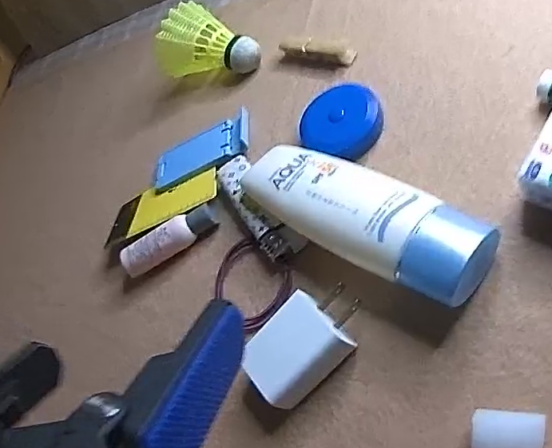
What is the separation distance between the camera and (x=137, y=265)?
1.024 ft

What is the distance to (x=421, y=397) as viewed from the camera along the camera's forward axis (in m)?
0.204

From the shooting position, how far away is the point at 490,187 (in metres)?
0.226

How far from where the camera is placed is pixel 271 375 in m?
0.223

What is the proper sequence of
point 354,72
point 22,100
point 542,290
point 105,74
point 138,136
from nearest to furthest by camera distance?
point 542,290 → point 354,72 → point 138,136 → point 105,74 → point 22,100

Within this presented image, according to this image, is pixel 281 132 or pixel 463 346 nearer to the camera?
pixel 463 346

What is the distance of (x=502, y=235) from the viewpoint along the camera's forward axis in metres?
0.213

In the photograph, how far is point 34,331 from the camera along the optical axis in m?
0.377

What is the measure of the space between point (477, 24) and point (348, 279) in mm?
177

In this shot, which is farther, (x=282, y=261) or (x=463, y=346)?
(x=282, y=261)

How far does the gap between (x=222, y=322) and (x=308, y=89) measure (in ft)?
0.799

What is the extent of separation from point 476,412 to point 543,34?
0.215m

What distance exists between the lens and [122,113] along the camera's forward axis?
43.3 cm

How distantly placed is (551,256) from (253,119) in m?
0.215

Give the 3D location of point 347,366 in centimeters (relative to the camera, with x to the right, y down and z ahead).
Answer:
(3.2, 6.9, 22.9)

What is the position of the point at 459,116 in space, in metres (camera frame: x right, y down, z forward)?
(0.099, -0.058, 0.251)

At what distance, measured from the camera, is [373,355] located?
8.82 inches

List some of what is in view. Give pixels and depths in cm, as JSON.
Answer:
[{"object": "small white cylinder", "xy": [509, 435], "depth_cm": 16.6}]
